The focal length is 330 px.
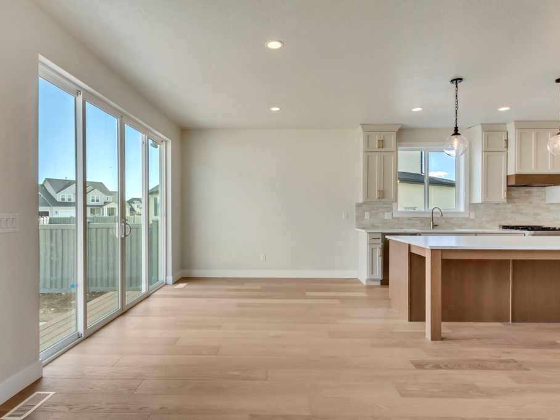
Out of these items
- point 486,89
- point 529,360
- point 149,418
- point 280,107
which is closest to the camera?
point 149,418

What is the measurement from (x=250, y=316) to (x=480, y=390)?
6.86 ft

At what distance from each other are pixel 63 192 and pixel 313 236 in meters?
3.76

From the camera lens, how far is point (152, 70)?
10.4ft

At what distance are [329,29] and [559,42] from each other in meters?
1.84

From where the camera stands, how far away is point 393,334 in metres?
2.98

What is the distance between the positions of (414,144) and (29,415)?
5.59 m

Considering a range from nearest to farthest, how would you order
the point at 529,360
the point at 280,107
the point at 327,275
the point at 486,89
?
the point at 529,360 → the point at 486,89 → the point at 280,107 → the point at 327,275

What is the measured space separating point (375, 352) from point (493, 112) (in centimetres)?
379

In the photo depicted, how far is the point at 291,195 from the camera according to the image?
18.3 feet

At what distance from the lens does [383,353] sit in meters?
2.59

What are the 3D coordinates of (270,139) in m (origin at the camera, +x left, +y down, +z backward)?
(0.16, -1.17, -5.58)

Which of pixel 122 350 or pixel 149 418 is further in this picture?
pixel 122 350

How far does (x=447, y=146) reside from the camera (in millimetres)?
3390

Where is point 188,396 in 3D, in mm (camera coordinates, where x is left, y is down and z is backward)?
(545, 1107, -1979)

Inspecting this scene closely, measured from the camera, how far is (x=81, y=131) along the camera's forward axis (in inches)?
111

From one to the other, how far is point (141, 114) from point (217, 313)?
2.44 metres

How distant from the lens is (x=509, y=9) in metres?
2.24

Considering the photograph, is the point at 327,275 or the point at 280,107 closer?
the point at 280,107

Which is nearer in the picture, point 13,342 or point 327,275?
point 13,342

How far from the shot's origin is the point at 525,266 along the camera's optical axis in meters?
3.33

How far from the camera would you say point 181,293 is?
4.44 m

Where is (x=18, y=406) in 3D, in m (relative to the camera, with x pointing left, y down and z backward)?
(1.47, 1.10, -1.86)
